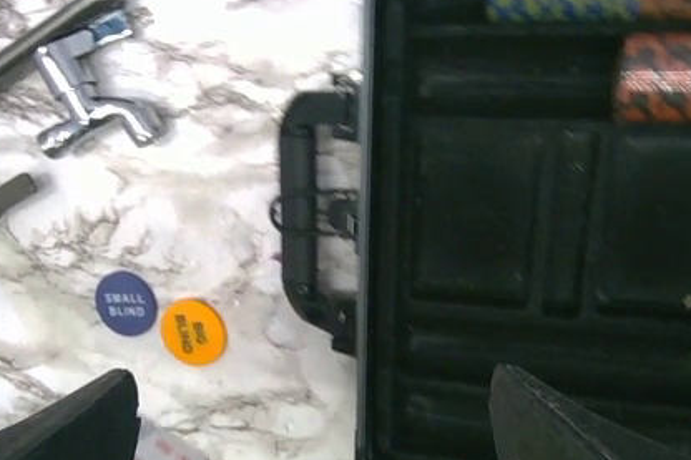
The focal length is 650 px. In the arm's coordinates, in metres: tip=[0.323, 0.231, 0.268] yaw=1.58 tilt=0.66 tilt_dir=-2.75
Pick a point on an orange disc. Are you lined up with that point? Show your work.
Orange disc: at (191, 326)
Going straight down, the gripper lands at: (451, 225)
Gap right in the image ≈ -0.178 m
Gap up in the image ≈ -0.076 m
Image right, in the arm's axes = (cos(yaw), sin(yaw)) = (cos(1.58), sin(1.58)) = (-0.009, 1.000)
Image up, in the arm's axes = (-sin(yaw), cos(yaw)) = (-1.000, -0.009)
Move = gap right × image right + gap up × image up = -0.178 × (-0.009, 1.000) + (-0.076) × (-1.000, -0.009) = (0.078, -0.177) m
New position = tip + move = (0.323, 0.231) + (0.078, -0.177) = (0.401, 0.054) m
Length of the move = √(0.078² + (-0.177)²) = 0.193 m
Lined up (within 0.02 m)? 0.193 ≥ 0.02, so no
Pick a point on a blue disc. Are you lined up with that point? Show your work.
Blue disc: at (125, 303)
Going straight down, the gripper lands at: (451, 225)
Gap right in the image ≈ -0.230 m
Gap up in the image ≈ -0.062 m
Image right, in the arm's axes = (cos(yaw), sin(yaw)) = (cos(1.58), sin(1.58)) = (-0.009, 1.000)
Image up, in the arm's axes = (-sin(yaw), cos(yaw)) = (-1.000, -0.009)
Move = gap right × image right + gap up × image up = -0.230 × (-0.009, 1.000) + (-0.062) × (-1.000, -0.009) = (0.064, -0.229) m
New position = tip + move = (0.323, 0.231) + (0.064, -0.229) = (0.387, 0.002) m
Length of the move = √(0.064² + (-0.229)²) = 0.238 m
Lined up (within 0.02 m)? 0.238 ≥ 0.02, so no
